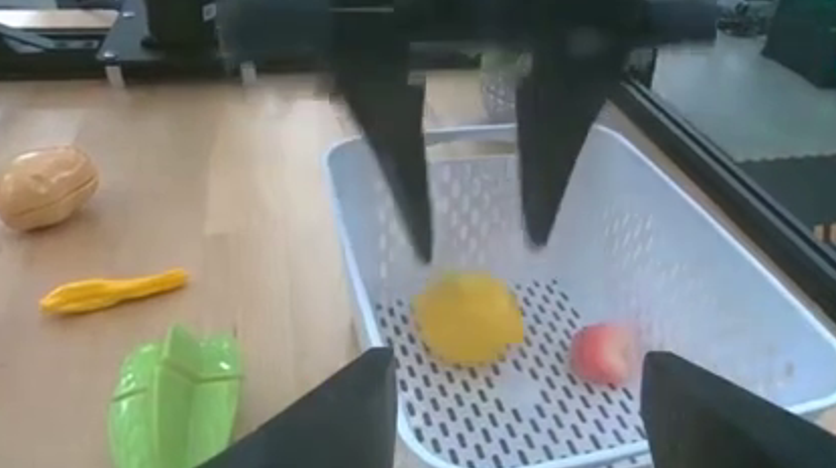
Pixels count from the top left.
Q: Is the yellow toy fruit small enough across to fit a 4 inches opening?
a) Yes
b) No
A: a)
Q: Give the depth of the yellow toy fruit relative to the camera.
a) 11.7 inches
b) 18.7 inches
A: a)
